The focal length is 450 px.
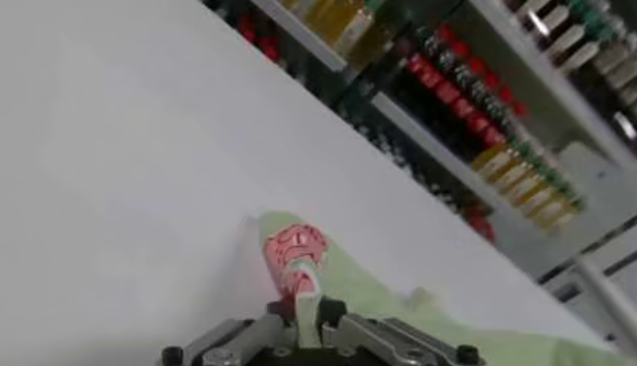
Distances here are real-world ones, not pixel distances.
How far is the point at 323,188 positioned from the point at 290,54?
3.511ft

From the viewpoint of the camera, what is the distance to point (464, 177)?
141.3 centimetres

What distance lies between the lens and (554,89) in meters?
1.315

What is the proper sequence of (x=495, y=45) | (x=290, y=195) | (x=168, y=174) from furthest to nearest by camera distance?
(x=495, y=45)
(x=290, y=195)
(x=168, y=174)

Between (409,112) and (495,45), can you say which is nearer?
(409,112)

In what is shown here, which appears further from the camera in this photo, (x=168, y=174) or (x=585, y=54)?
(x=585, y=54)

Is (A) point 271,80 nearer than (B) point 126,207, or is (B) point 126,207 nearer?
(B) point 126,207

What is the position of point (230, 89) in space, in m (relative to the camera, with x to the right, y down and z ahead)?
(-0.074, -0.077, 0.366)

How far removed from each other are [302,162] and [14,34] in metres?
0.223

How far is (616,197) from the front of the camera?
5.019ft

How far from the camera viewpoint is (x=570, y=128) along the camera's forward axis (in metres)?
1.765

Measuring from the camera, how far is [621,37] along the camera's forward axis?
1.280m

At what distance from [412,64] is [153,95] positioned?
105.4cm

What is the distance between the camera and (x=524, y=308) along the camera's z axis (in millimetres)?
552

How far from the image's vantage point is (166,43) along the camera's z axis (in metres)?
0.339

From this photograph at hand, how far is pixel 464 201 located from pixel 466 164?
11.63 inches

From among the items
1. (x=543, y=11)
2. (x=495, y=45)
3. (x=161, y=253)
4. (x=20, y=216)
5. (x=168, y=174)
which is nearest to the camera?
(x=20, y=216)

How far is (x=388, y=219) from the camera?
1.419ft

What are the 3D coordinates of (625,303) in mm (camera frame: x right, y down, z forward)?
(912, 359, 1384)

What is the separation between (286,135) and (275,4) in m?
0.816

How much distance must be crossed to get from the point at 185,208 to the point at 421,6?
0.986 meters

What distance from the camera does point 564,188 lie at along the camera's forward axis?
58.85 inches

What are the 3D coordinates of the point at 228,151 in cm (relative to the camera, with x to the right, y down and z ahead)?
(-6.2, -2.1, 30.0)
